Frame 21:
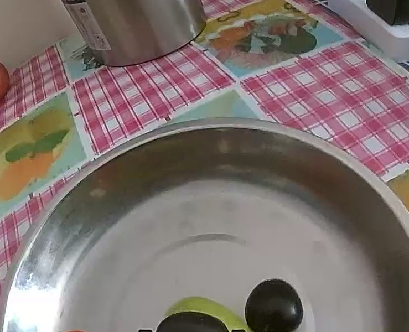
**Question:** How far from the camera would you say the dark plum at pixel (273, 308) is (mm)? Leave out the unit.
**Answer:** 144

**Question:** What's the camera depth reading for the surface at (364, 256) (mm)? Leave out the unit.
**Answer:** 162

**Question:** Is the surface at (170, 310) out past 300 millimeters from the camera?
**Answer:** No

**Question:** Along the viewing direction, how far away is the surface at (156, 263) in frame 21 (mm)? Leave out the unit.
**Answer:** 193

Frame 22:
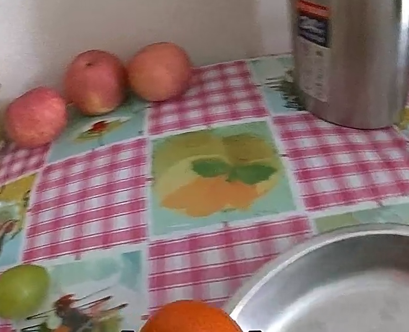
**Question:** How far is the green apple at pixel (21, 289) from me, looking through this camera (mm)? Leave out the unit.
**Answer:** 216

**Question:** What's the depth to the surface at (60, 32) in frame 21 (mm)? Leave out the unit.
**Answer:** 410

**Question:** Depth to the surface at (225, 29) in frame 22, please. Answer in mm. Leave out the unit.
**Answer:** 410

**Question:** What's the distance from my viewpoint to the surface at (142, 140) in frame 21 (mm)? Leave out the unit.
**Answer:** 208

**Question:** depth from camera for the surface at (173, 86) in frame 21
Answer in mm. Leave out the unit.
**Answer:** 282

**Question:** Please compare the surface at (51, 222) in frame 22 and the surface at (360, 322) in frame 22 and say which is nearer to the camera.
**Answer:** surface at (360, 322) in frame 22

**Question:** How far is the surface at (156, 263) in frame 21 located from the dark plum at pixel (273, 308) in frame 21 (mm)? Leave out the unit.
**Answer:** 79

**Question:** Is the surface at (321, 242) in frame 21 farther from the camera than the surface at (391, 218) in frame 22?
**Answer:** No

